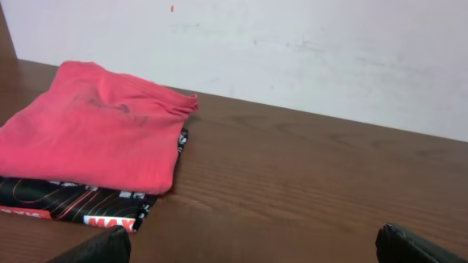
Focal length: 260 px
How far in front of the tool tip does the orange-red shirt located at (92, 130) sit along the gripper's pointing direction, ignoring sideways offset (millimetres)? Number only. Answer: 211
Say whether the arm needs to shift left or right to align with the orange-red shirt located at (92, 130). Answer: left
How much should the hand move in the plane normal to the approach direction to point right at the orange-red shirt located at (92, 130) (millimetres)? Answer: left by 190 / down by 46
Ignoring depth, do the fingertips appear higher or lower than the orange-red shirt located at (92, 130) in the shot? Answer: lower
